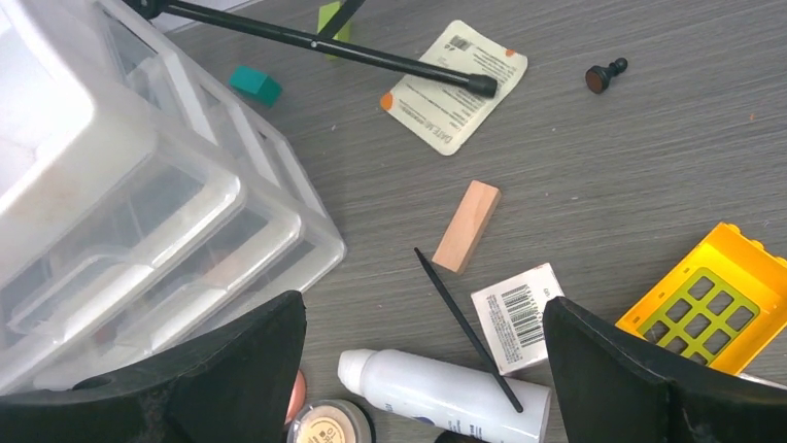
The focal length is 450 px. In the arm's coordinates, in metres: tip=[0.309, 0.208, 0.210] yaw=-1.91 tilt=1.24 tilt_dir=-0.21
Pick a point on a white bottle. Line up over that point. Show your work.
White bottle: pixel (441, 394)
Spot straight below the gripper: (509, 356)
Offset right in the image ≈ -0.049 m
Offset up in the image ≈ -0.021 m
Image right, in the arm's axes = (cos(yaw), sin(yaw)) = (cos(-1.91), sin(-1.91)) = (-0.333, -0.943)
Image up, in the arm's axes = (-sin(yaw), cos(yaw)) = (0.943, -0.333)
Move = offset right × image right + offset up × image up = -0.049 × (-0.333, -0.943) + (-0.021) × (0.943, -0.333) = (-0.003, 0.053) m
Goal = tip + move = (0.309, 0.208) + (-0.003, 0.053) = (0.306, 0.261) m
Length of the move = √((-0.003)² + 0.053²) = 0.053 m
Lined up before the move (within 0.02 m)? 0.053 ≥ 0.02, so no
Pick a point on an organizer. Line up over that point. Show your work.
Organizer: pixel (732, 294)
Spot straight below the gripper: (509, 356)
Offset right in the image ≈ 0.140 m
Offset up in the image ≈ 0.039 m
Image right, in the arm's axes = (cos(yaw), sin(yaw)) = (cos(-1.91), sin(-1.91)) = (-0.333, -0.943)
Image up, in the arm's axes = (-sin(yaw), cos(yaw)) = (0.943, -0.333)
Move = offset right × image right + offset up × image up = 0.140 × (-0.333, -0.943) + 0.039 × (0.943, -0.333) = (-0.010, -0.145) m
Goal = tip + move = (0.309, 0.208) + (-0.010, -0.145) = (0.299, 0.063) m
Length of the move = √((-0.010)² + (-0.145)²) = 0.145 m
Lined up before the move (within 0.02 m)? 0.145 ≥ 0.02, so no
